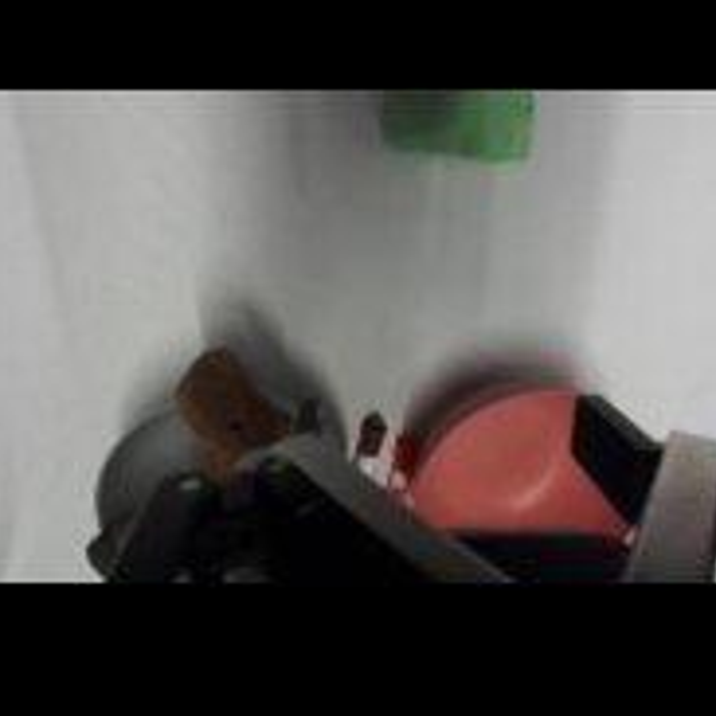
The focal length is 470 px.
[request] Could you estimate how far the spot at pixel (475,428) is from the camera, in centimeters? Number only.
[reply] 38.2
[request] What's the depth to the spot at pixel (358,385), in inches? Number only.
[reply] 14.5
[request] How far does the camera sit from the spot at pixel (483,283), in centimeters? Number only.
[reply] 34.7
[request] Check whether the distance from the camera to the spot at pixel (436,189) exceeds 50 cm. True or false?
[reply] False
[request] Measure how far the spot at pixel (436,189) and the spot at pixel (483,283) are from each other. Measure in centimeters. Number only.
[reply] 7.7
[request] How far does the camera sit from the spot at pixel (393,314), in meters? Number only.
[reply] 0.350
